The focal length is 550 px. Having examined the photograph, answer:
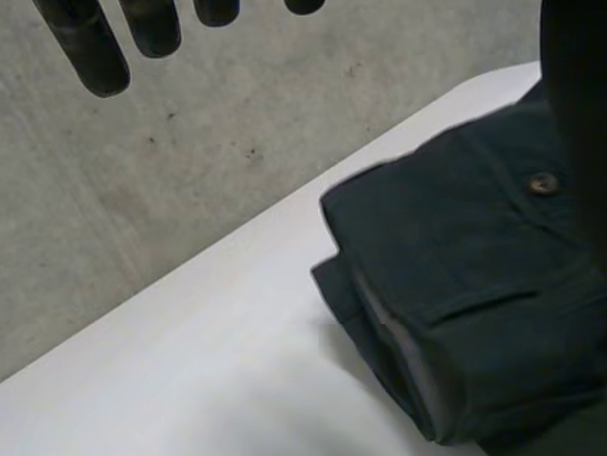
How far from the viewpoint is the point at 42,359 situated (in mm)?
615

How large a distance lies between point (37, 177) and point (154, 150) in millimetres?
135

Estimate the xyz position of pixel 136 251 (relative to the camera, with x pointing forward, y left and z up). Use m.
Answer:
(0.675, 0.202, -0.029)

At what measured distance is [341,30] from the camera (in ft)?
2.621

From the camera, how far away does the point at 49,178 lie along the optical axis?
0.621 meters

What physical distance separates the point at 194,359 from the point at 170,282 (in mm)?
235

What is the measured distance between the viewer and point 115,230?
0.661 metres

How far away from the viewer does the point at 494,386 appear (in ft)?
0.730

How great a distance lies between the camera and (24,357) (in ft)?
2.038

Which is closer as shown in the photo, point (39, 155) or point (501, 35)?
point (39, 155)

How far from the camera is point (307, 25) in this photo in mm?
770

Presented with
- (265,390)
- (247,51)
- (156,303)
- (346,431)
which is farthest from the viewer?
(247,51)

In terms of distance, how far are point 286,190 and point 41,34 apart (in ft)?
1.153

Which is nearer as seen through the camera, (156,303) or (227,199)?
(156,303)

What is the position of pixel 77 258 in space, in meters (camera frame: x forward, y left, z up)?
(0.643, 0.260, -0.035)

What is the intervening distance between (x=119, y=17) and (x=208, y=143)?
0.588 feet

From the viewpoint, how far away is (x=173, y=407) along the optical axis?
0.386 meters

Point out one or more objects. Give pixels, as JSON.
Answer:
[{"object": "button", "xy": [543, 183]}, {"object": "trousers", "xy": [473, 282]}]
